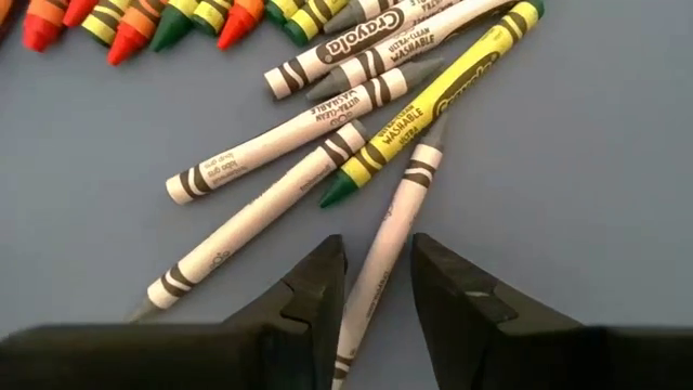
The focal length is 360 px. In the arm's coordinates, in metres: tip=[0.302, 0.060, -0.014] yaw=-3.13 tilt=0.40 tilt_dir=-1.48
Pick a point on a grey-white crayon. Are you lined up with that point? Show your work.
Grey-white crayon: pixel (393, 230)
Spot straight below the gripper: (381, 253)
Error right in the picture ≈ 0.003 m
Error up in the picture ≈ 0.007 m
Picture right, in the arm's axes = (cos(yaw), sin(yaw)) = (cos(-3.13), sin(-3.13)) = (-1.000, -0.012)
Picture up, in the arm's axes = (-sin(yaw), cos(yaw)) = (0.012, -1.000)
Move = error right × picture right + error up × picture up = 0.003 × (-1.000, -0.012) + 0.007 × (0.012, -1.000) = (-0.003, -0.007) m
Target = tip + move = (0.302, 0.060) + (-0.003, -0.007) = (0.299, 0.053) m
Length of the move = √((-0.003)² + (-0.007)²) = 0.008 m
Lined up (within 0.02 m)? 0.008 < 0.02, so yes
